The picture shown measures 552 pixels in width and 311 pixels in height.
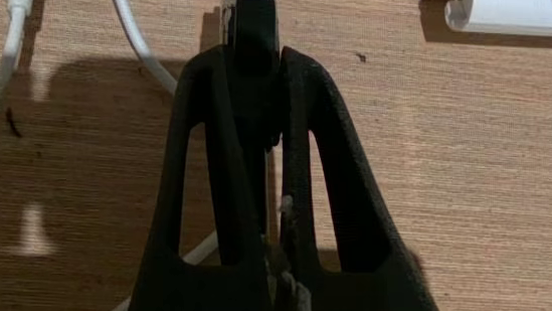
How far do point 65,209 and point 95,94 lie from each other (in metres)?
0.032

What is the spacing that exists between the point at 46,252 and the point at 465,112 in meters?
0.117

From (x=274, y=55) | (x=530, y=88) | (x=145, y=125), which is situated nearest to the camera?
(x=274, y=55)

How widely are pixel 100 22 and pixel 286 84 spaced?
0.238 feet

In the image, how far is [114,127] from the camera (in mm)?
164

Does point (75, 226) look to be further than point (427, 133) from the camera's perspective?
No

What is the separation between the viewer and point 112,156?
161mm

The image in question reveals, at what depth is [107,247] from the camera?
0.497ft

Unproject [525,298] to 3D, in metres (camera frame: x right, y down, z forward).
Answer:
(0.058, 0.034, 0.168)

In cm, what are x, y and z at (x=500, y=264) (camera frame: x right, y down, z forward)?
(5.4, 2.6, 17.1)

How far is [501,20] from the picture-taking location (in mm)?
176

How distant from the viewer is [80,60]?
6.68 inches

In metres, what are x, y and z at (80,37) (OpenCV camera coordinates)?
(-0.053, -0.031, 0.172)

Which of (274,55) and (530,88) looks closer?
(274,55)

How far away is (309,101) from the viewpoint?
4.88 inches

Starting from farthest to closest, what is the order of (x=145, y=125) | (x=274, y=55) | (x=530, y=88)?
1. (x=530, y=88)
2. (x=145, y=125)
3. (x=274, y=55)

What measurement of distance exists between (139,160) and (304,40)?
60mm

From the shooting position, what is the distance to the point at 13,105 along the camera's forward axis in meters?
0.161

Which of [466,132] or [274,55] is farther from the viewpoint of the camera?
[466,132]

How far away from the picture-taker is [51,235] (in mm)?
150

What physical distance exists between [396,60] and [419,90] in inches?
0.42

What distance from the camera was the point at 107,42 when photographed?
0.569ft

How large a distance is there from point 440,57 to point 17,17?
0.118m
